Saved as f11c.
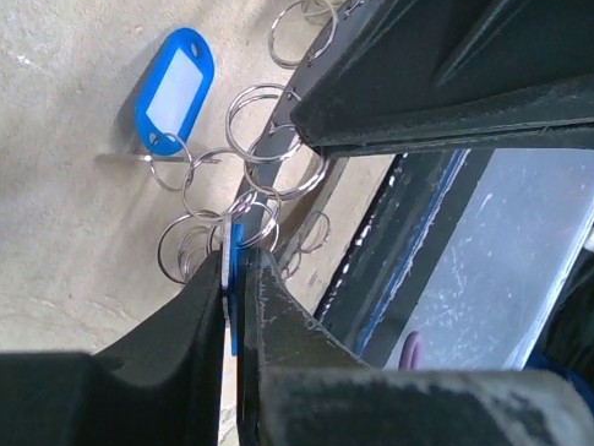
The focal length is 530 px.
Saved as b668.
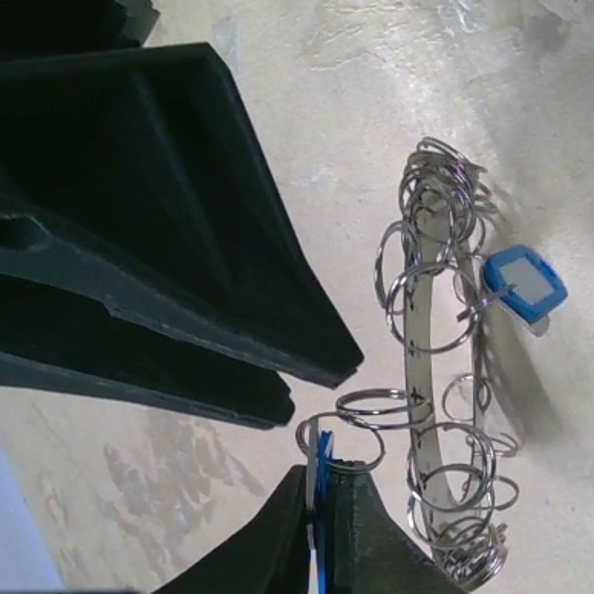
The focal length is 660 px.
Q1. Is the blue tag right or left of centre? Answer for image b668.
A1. Right.

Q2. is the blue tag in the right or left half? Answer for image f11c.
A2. Left.

